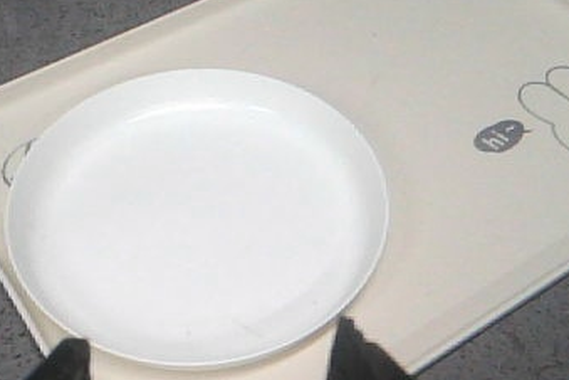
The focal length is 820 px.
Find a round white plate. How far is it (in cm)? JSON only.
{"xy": [197, 216], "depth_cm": 41.0}
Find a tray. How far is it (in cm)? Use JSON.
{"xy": [529, 123], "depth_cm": 44.5}
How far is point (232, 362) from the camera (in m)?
0.342
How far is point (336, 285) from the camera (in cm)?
37.5
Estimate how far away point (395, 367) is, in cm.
10.6
